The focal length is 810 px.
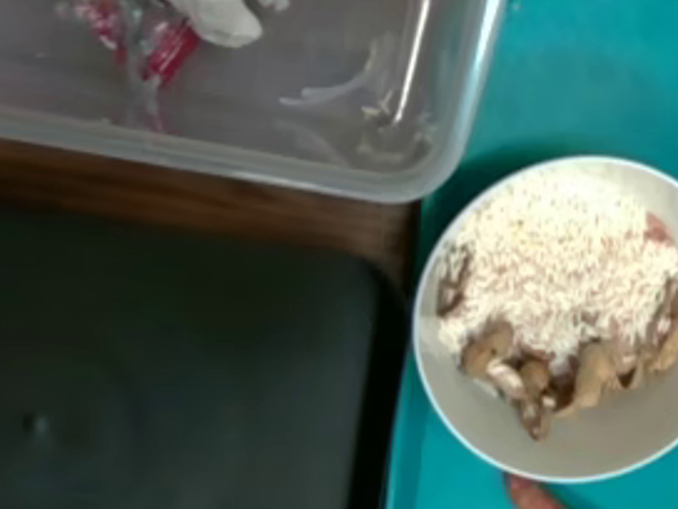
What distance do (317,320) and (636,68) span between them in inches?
6.18

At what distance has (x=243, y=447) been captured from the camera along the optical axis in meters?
0.334

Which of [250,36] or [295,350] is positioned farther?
[295,350]

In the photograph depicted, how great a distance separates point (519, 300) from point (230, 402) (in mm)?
121

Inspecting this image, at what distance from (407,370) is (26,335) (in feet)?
0.465

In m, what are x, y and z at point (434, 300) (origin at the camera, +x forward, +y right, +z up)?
(0.303, 0.037, -0.017)

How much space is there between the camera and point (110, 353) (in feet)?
1.077

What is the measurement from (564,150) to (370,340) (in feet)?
0.349

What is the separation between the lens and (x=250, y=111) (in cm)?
30.7

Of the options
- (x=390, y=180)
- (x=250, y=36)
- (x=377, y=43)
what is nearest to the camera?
(x=390, y=180)

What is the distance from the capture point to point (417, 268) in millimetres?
309

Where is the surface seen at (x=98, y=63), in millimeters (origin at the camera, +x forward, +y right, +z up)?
(308, -81, 66)

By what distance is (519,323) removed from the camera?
0.299 m

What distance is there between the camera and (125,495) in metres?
0.340

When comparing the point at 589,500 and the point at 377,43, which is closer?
the point at 377,43

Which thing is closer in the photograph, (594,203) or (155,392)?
(594,203)

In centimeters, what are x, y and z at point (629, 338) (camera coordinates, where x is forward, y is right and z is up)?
(29.7, 11.1, -3.2)

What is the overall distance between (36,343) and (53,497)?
6.4 centimetres

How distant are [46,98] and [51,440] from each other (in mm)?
129

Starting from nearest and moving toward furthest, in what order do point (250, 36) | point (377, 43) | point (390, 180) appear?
point (390, 180) → point (250, 36) → point (377, 43)

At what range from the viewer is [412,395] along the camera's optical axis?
318 mm

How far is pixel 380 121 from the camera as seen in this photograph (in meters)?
0.304

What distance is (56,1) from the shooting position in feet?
1.001
